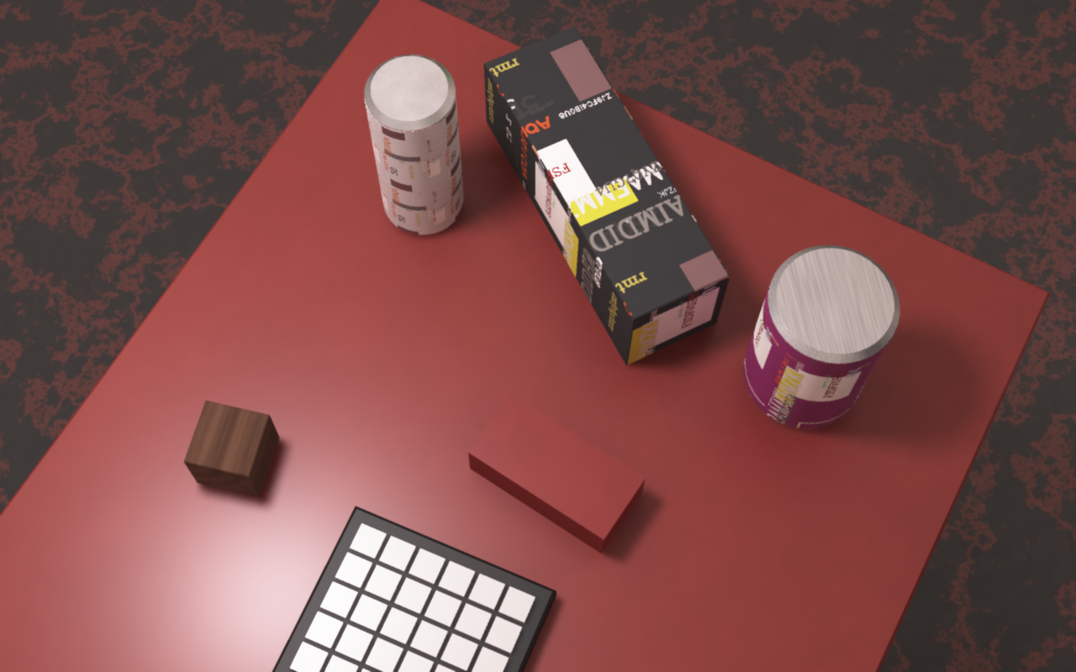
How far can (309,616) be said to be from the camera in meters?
0.831

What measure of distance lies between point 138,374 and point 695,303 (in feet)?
1.149

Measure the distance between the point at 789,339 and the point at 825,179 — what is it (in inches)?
44.68

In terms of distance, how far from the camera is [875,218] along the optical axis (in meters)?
0.958

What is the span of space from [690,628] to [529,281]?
24.5 cm

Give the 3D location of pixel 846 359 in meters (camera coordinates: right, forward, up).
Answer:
(0.170, 0.798, -0.013)

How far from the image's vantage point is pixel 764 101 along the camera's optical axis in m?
1.943

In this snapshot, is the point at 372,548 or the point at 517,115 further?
the point at 517,115

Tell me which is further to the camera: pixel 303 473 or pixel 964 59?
pixel 964 59

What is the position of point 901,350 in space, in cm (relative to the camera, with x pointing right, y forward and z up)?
(23.1, 91.8, -0.9)

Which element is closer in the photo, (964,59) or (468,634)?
(468,634)

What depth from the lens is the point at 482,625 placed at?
82.7cm

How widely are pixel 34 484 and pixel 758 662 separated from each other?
17.54 inches

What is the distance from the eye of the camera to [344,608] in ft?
2.723

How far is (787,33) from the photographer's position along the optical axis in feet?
6.526

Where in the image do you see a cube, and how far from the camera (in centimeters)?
[232,448], 84.6 centimeters

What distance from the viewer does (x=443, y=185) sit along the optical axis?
2.945 ft

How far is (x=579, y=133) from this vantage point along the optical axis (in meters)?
0.902
